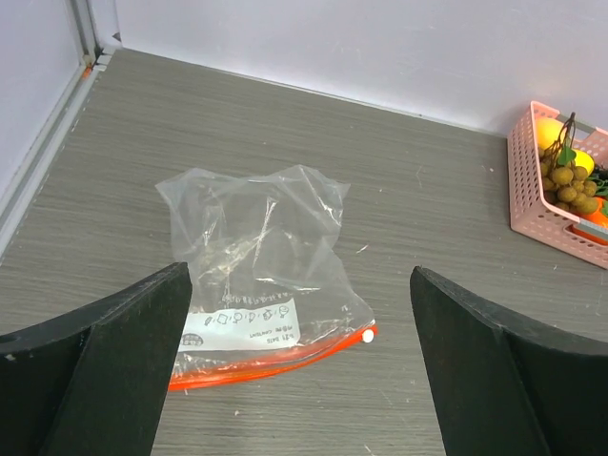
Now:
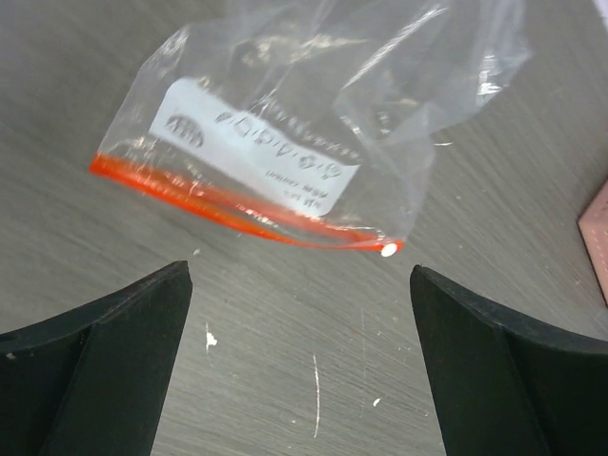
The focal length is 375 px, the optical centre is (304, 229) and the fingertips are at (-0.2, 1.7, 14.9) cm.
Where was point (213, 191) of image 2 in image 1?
[226, 364]
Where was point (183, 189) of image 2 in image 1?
[207, 373]
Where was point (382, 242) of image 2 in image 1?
[357, 334]
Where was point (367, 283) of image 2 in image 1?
[371, 368]
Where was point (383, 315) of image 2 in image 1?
[400, 384]
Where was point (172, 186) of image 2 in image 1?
[200, 374]
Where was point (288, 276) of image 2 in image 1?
[308, 395]
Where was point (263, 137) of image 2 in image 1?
[236, 317]
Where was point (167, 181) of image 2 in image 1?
[196, 374]
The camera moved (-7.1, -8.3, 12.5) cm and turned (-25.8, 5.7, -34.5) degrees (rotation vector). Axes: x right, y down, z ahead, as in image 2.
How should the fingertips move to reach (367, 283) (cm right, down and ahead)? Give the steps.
Match in image 1: (371, 368)
Lens distortion: small
Without the rotation = (371, 368) rotated by (25.8, -5.7, 34.5) degrees = (296, 204)
Disparity in y = 204 − 283 = -79 px
Pixels from centre = 204 − 229 = -25 px
Depth = (focal length × move down − pixels from centre × move ahead) ÷ disparity = (375 × (-8.3) − (-25) × 12.5) ÷ (-79) = (-3112.5 − (-312.5)) ÷ (-79) = -2800 ÷ (-79) = 35.4 cm
Right of the camera = (x − centre x) × depth ÷ focal length = (367 − 304) × 35.4 ÷ 375 = 5.9 cm
Down from the camera = (y − centre y) × depth ÷ focal length = (283 − 229) × 35.4 ÷ 375 = 5.1 cm
From the fingertips = (right, down, depth) − fingertips = (5.9, 5.1, 35.4) − (-0.2, 1.7, 14.9) = (6.1, 3.4, 20.5) cm
Between the fingers? no
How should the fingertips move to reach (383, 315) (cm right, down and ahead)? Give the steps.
Match in image 1: (400, 384)
Lens distortion: small
Without the rotation = (400, 384) rotated by (25.8, -5.7, 34.5) degrees = (309, 229)
Disparity in y = 229 − 315 = -86 px
Pixels from centre = 229 − 229 = 0 px
Depth = (focal length × move down − pixels from centre × move ahead) ÷ disparity = (375 × (-8.3) − 0 × 12.5) ÷ (-86) = (-3112.5 − 0) ÷ (-86) = -3112.5 ÷ (-86) = 36.2 cm
Right of the camera = (x − centre x) × depth ÷ focal length = (383 − 304) × 36.2 ÷ 375 = 7.6 cm
Down from the camera = (y − centre y) × depth ÷ focal length = (315 − 229) × 36.2 ÷ 375 = 8.3 cm
From the fingertips = (right, down, depth) − fingertips = (7.6, 8.3, 36.2) − (-0.2, 1.7, 14.9) = (7.8, 6.6, 21.3) cm
Between the fingers? no
